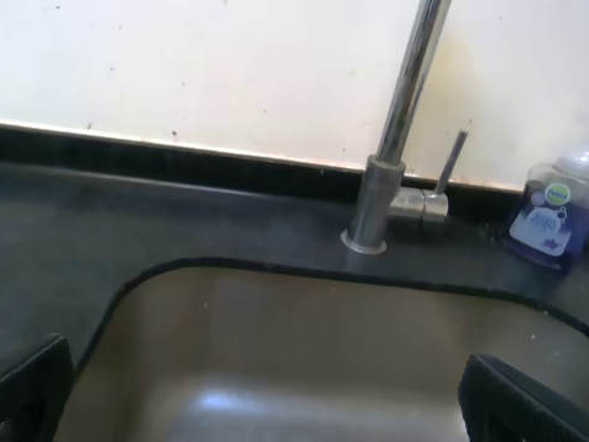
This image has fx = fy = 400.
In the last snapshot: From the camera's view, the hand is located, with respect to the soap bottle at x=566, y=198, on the left.
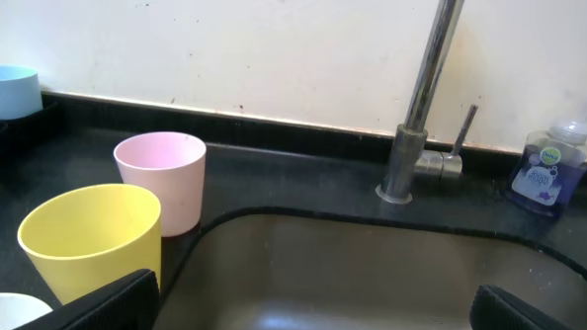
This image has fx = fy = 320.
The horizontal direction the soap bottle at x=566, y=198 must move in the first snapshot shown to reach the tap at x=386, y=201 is left.
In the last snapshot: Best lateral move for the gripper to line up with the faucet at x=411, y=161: right.
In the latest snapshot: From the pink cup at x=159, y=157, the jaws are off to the right as seen in the photo.
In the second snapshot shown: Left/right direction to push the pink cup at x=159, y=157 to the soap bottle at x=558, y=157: right.
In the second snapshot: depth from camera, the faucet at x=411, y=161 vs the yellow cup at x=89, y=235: farther
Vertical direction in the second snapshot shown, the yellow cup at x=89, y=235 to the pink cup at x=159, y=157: up.
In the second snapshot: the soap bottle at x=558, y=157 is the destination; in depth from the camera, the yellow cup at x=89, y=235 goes farther
